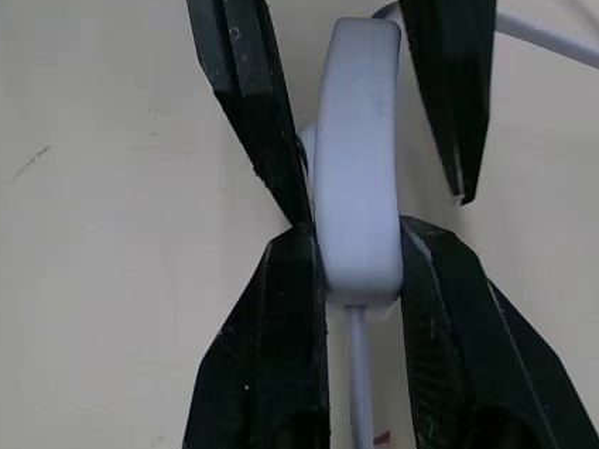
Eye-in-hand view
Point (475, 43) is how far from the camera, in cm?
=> 11.1 cm
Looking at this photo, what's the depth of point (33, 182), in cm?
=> 20.1 cm
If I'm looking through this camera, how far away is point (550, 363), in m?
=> 0.066 m
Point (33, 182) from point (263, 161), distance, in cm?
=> 12.6 cm
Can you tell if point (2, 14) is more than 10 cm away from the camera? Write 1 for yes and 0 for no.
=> 1
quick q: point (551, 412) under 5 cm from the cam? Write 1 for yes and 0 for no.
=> 0
